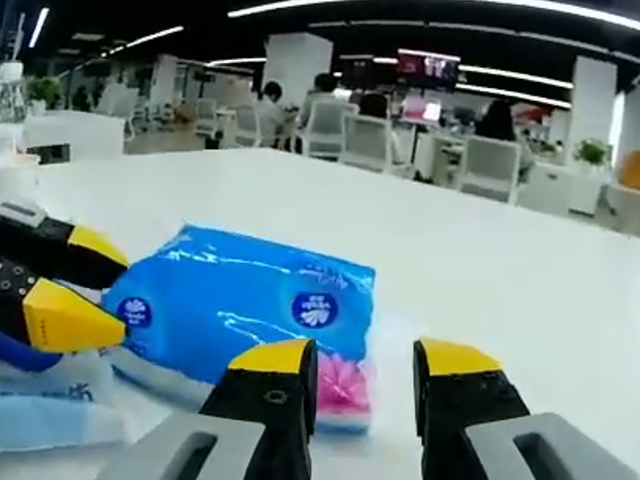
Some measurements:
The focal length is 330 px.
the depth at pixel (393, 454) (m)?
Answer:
Seen from the camera, pixel (393, 454) lies at a depth of 0.13 metres.
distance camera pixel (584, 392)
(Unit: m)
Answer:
Looking through the camera, pixel (584, 392) is about 0.15 metres away.
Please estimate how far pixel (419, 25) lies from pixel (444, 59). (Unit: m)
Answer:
Pixel (419, 25) and pixel (444, 59) are 2.31 metres apart.
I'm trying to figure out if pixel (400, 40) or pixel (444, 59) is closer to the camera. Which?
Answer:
Measured from the camera, the closer of pixel (400, 40) and pixel (444, 59) is pixel (444, 59).
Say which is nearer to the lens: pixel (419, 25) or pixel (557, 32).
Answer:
Of pixel (419, 25) and pixel (557, 32), the one in front from the camera's view is pixel (557, 32).
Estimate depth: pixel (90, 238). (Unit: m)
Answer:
The camera sees pixel (90, 238) at a depth of 0.16 metres.
